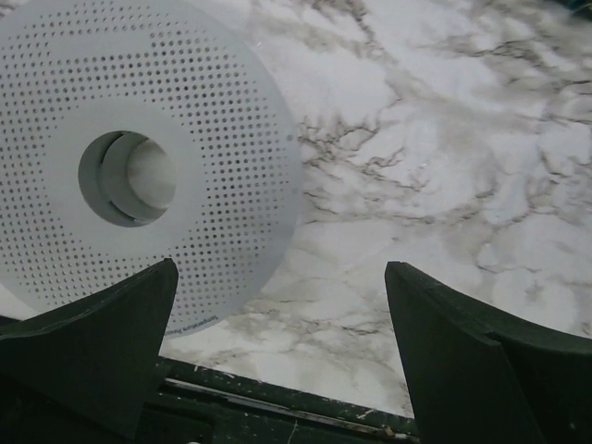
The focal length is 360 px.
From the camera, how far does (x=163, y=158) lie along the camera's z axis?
0.266 meters

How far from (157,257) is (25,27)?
13.7 centimetres

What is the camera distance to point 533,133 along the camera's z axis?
0.888 feet

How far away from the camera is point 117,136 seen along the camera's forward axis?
22.5cm

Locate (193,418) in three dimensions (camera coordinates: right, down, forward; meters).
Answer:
(-0.090, 0.166, 0.310)

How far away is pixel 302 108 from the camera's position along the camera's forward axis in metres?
0.262

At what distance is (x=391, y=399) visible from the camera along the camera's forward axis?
1.029 feet

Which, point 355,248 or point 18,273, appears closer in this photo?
point 18,273

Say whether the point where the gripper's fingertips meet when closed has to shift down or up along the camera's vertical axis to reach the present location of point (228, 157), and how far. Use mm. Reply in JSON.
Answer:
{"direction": "up", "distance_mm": 57}

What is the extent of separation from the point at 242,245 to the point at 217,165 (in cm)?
4.8

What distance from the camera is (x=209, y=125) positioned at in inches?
7.78

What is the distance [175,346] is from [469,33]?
1.073 feet

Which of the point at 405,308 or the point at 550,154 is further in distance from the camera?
the point at 550,154

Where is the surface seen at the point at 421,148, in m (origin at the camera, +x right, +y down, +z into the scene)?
(0.092, -0.058, 0.270)

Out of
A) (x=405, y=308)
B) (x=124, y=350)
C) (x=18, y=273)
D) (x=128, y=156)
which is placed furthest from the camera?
(x=128, y=156)

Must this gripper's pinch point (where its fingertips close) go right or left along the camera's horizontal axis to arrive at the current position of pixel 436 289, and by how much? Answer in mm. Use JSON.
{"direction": "right", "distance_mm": 48}

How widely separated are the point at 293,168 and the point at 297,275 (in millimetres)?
110

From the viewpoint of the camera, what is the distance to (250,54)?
0.191m

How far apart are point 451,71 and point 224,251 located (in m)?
0.205

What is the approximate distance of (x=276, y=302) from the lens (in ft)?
0.957

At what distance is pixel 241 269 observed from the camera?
0.705ft

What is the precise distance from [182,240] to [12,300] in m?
0.183

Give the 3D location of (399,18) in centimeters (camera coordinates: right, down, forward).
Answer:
(7.1, -14.5, 25.2)

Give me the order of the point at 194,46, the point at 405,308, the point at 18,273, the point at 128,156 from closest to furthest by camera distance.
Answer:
the point at 405,308 → the point at 194,46 → the point at 18,273 → the point at 128,156

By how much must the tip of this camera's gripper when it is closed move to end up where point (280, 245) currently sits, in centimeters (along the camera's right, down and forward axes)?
(-0.4, -0.8, 6.3)

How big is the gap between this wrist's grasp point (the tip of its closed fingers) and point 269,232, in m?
0.064

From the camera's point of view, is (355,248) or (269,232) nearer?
(269,232)
